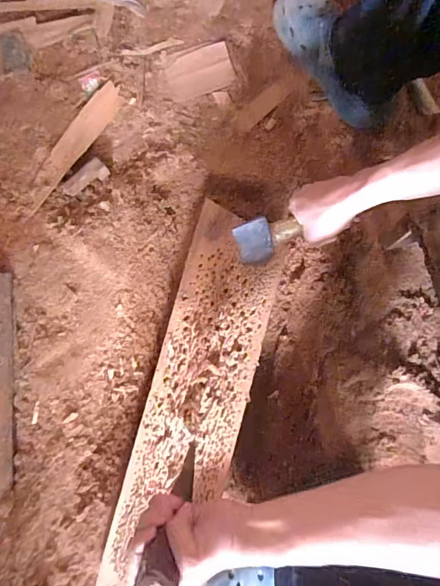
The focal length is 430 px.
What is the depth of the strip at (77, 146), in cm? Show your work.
Opposite edges: (118, 88), (26, 211)
True size ≈ 24.0 cm
Size in pixels = √((118 − 26)² + (211 − 88)²) = 154 px
Distance from the camera = focal length × true size / size in pixels = 430 × 24.0 / 154 = 67.0 cm
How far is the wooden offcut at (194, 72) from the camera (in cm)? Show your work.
Opposite edges: (162, 84), (232, 63)
True size ≈ 12.0 cm
Size in pixels = √((232 − 162)² + (84 − 63)²) = 73 px
Distance from the camera = focal length × true size / size in pixels = 430 × 12.0 / 73 = 70.7 cm
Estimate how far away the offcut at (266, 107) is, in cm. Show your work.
Opposite edges: (236, 129), (288, 83)
True size ≈ 11.3 cm
Size in pixels = √((288 − 236)² + (129 − 83)²) = 69 px
Distance from the camera = focal length × true size / size in pixels = 430 × 11.3 / 69 = 70.4 cm
